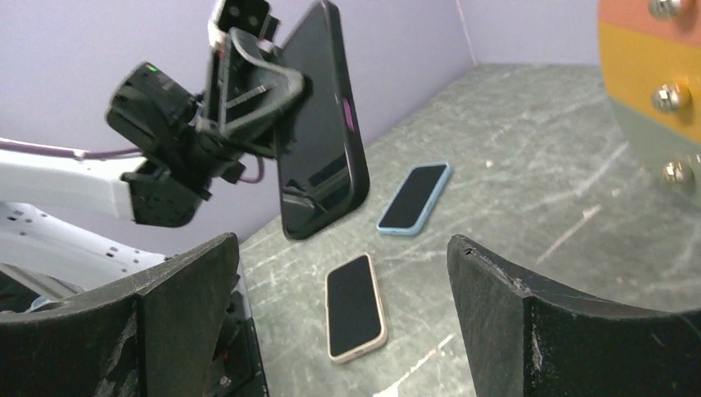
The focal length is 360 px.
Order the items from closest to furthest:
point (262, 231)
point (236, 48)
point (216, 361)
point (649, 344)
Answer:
point (649, 344) < point (236, 48) < point (216, 361) < point (262, 231)

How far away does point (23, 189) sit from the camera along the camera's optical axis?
0.36 m

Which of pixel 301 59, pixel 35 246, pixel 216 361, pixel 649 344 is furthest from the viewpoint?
pixel 216 361

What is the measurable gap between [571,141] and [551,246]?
0.621ft

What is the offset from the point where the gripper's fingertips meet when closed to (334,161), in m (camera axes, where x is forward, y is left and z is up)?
(0.044, 0.006, 0.038)

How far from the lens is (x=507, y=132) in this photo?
1.912 ft

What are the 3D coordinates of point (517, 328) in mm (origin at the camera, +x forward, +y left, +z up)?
(85, -38, -31)

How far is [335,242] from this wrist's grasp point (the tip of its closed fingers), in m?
0.46

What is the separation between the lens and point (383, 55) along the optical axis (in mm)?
790

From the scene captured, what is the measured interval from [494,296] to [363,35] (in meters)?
0.76

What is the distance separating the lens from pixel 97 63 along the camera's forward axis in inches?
23.71

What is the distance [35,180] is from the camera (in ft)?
1.17

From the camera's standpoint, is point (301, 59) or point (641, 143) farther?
point (641, 143)

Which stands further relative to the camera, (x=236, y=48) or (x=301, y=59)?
(x=236, y=48)

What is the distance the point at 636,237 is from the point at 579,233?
0.05 m

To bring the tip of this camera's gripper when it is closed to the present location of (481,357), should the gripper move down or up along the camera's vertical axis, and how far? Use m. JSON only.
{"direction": "down", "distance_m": 0.030}

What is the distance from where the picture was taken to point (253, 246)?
74.3cm

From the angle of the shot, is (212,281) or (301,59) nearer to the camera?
(212,281)

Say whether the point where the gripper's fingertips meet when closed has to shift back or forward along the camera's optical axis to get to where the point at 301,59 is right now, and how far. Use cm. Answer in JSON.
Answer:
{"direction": "forward", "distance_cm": 9.2}

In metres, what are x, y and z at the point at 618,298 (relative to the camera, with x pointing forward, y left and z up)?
(0.313, -0.231, -0.090)

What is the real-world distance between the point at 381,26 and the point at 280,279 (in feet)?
1.84

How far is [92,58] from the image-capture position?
597 mm

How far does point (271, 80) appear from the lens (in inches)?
10.08

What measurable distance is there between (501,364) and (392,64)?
0.79 metres

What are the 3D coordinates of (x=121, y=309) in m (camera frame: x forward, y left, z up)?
(0.075, 0.050, -0.024)

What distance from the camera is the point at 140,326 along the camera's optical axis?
81mm

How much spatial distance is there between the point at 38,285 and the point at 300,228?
60.9 cm
